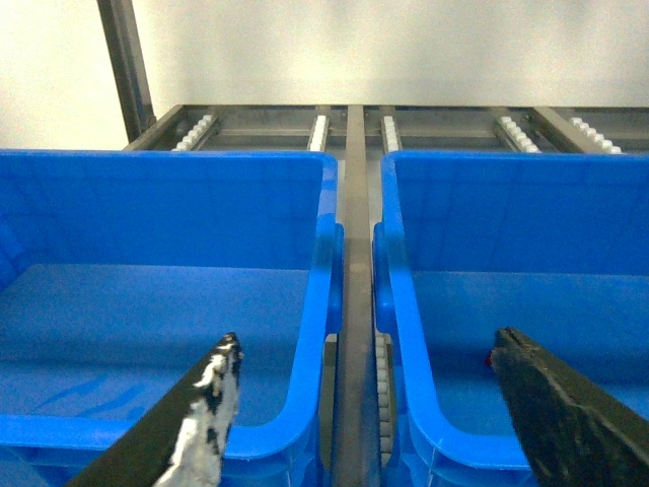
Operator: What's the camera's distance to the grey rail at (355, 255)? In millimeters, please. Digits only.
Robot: 522
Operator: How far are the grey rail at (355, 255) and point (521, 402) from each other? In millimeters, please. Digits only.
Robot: 432
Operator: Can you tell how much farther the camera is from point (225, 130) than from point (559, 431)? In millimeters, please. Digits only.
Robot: 951
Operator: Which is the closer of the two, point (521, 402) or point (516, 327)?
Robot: point (521, 402)
